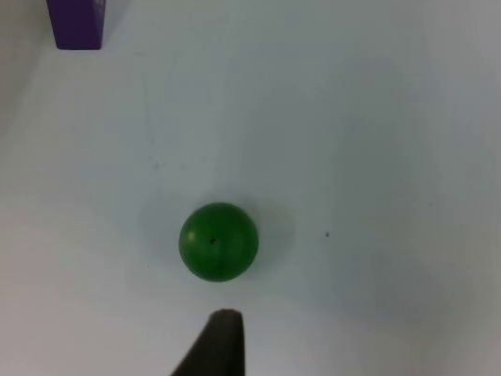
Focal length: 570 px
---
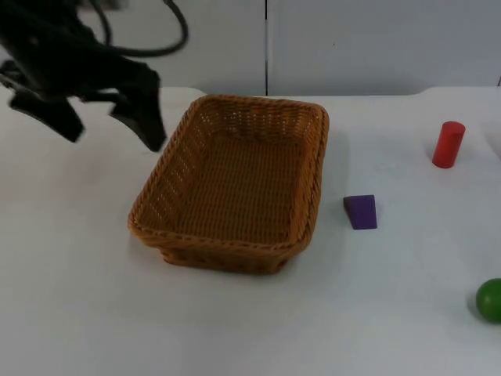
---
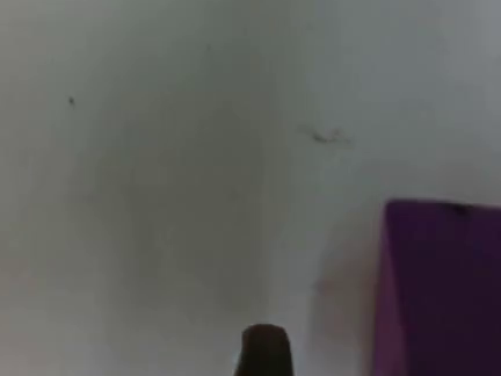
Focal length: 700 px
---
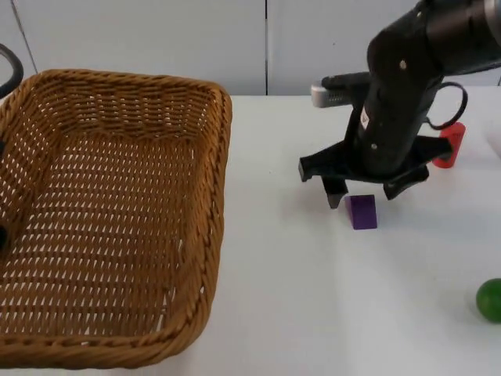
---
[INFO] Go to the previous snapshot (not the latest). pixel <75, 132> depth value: 14 centimeters
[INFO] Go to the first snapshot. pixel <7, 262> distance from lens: 35 centimeters
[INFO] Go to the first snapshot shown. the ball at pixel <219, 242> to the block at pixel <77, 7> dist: 18 centimeters
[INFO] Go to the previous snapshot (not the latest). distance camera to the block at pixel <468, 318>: 12 centimeters
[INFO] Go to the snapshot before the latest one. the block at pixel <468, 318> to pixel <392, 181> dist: 3 centimeters
